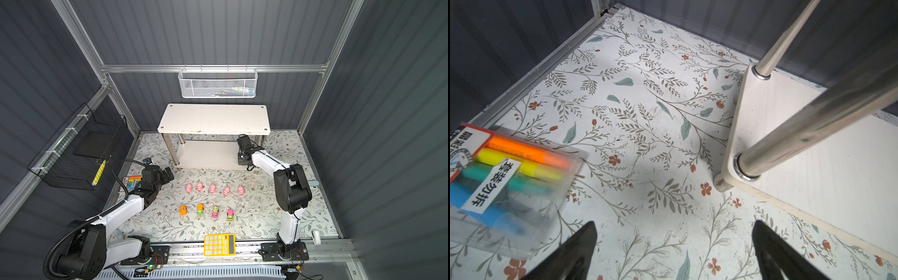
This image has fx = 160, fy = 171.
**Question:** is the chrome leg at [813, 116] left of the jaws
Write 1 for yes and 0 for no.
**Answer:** 0

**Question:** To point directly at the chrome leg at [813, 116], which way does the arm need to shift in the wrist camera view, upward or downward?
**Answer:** up

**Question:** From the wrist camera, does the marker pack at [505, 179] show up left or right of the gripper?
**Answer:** left

